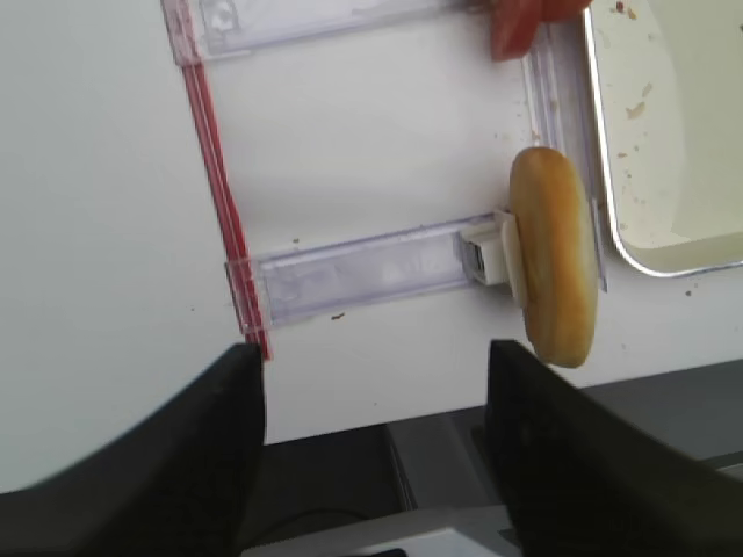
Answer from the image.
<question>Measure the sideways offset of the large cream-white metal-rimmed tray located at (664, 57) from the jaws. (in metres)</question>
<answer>0.144m to the right</answer>
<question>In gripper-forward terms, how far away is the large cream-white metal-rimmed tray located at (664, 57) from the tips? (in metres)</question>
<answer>0.193m</answer>
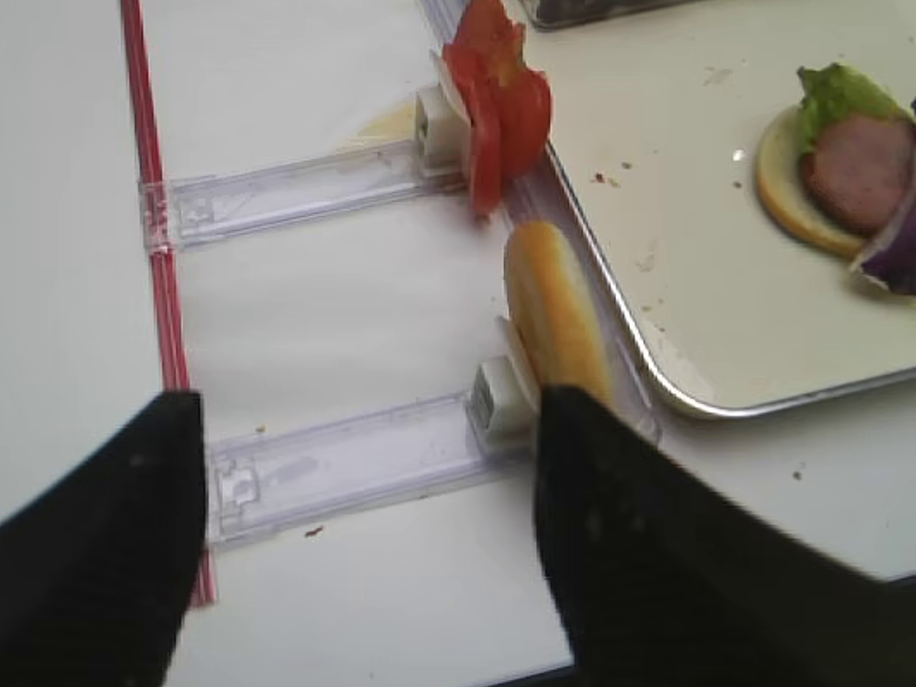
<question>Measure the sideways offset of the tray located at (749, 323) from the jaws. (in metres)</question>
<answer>0.163m to the right</answer>
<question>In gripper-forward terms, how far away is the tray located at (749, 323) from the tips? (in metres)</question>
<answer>0.218m</answer>
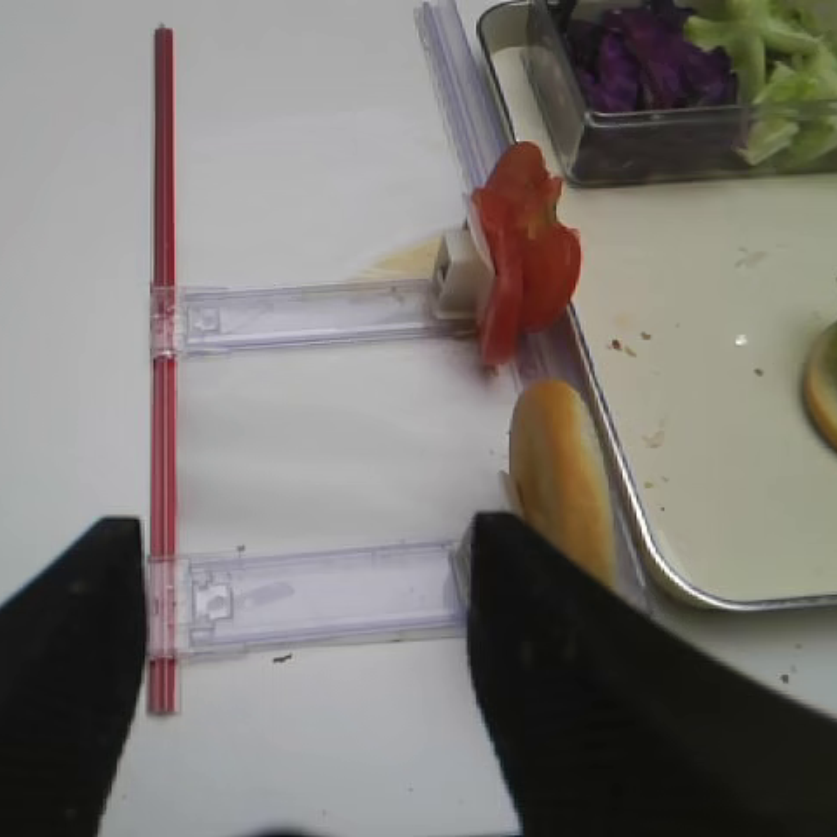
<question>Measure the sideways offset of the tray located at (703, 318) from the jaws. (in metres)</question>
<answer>0.190m to the right</answer>
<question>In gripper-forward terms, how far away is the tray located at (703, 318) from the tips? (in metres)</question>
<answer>0.283m</answer>
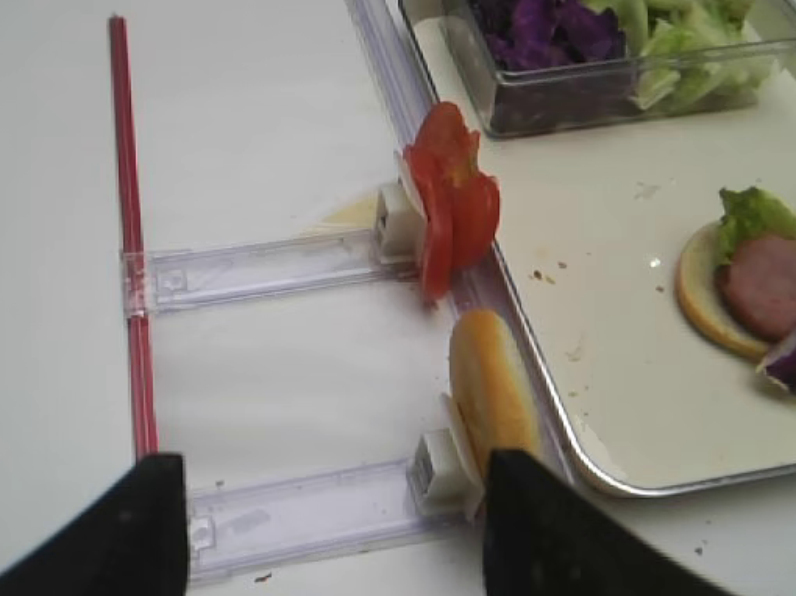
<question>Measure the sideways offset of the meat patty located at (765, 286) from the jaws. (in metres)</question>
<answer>0.207m to the right</answer>
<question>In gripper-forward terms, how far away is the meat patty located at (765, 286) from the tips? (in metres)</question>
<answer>0.244m</answer>
